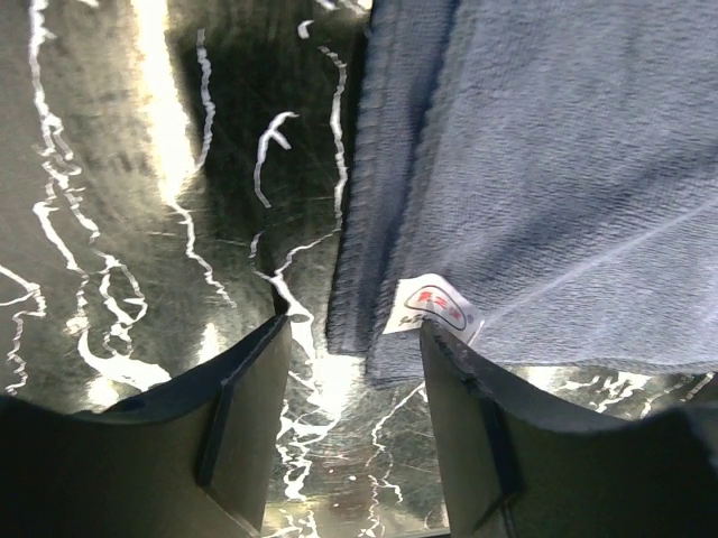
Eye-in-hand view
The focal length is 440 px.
Seen from the wrist camera, the small white tag is offset from the fingertips by 0.023 metres right.
Looking down the gripper's axis, the fingertips are behind the small white tag by 0.007 metres.
